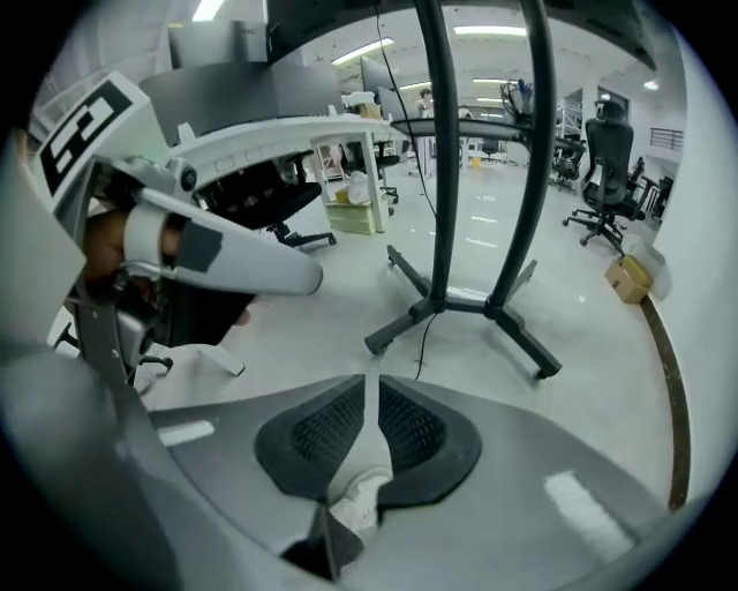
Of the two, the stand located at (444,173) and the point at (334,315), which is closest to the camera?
The stand located at (444,173)
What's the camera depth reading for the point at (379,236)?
119.8 centimeters
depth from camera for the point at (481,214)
134.9 centimeters
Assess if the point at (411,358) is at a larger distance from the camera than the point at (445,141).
Yes
